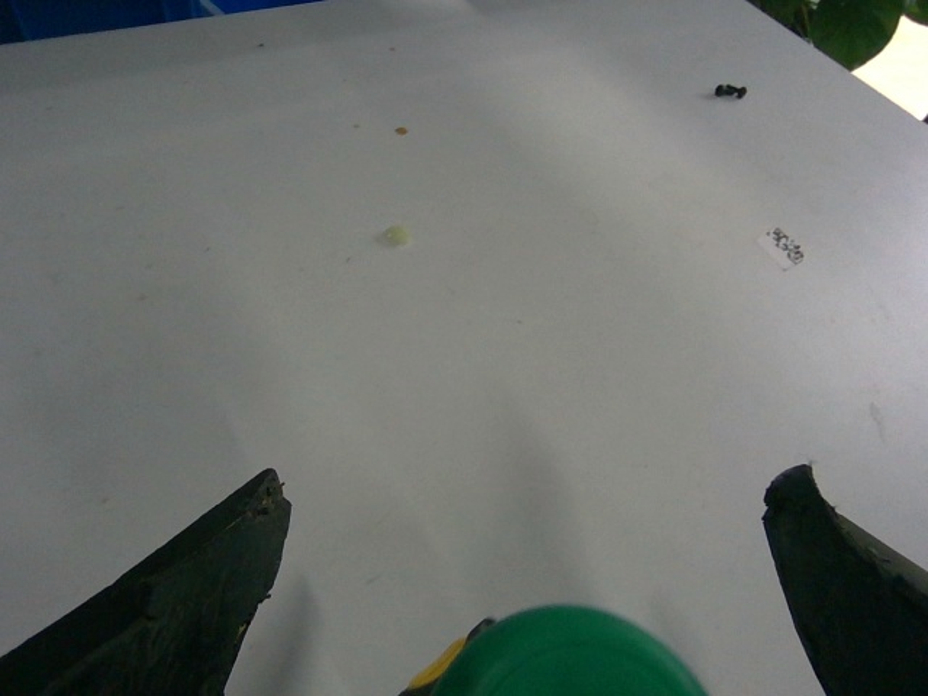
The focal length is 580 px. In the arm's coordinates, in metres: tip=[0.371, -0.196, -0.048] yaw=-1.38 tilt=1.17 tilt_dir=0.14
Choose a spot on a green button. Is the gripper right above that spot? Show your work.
Green button: at (580, 654)
Spot straight below the gripper: (476, 588)
Error right in the picture: about 0.003 m
Error up in the picture: about -0.029 m
Picture right, in the arm's axes = (cos(yaw), sin(yaw)) = (cos(-1.38), sin(-1.38)) = (0.190, -0.982)
Picture up, in the arm's axes = (-sin(yaw), cos(yaw)) = (0.982, 0.190)
Move = error right * picture right + error up * picture up = 0.003 * (0.190, -0.982) + (-0.029) * (0.982, 0.190) = (-0.028, -0.008) m
Target = tip + move = (0.371, -0.196) + (-0.028, -0.008) = (0.343, -0.204) m
Length of the move = sqrt((-0.028)^2 + (-0.008)^2) = 0.029 m
Lined up (within 0.02 m)? 0.029 >= 0.02, so no
